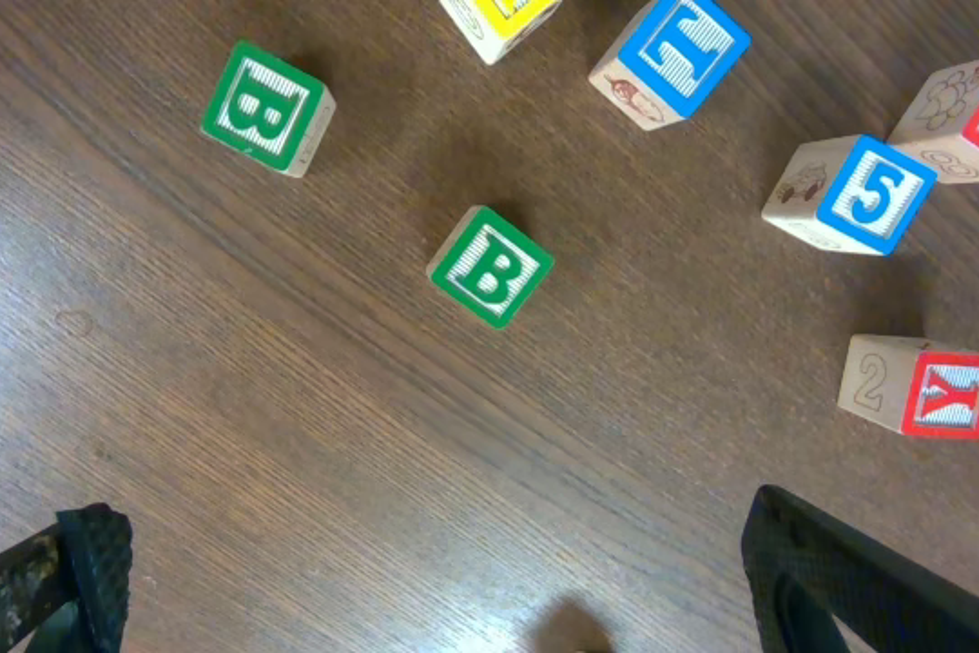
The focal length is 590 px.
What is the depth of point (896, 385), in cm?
20.8
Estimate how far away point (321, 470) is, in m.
0.236
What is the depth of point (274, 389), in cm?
23.0
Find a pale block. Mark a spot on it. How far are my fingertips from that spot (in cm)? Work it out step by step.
Where the fingertips would meet: at (413, 536), depth ≈ 9.5 cm
Pale block: at (949, 126), depth ≈ 19.2 cm
Ahead = object depth - fingertip depth = 19.2 - 9.5 = 9.7 cm
Right of the fingertips ≈ 17.6 cm
Down from the fingertips ≈ -10.0 cm
Total distance = √(ahead² + right² + down²) = √(9.7² + 17.6² + (-10.0)²) = 22.4 cm
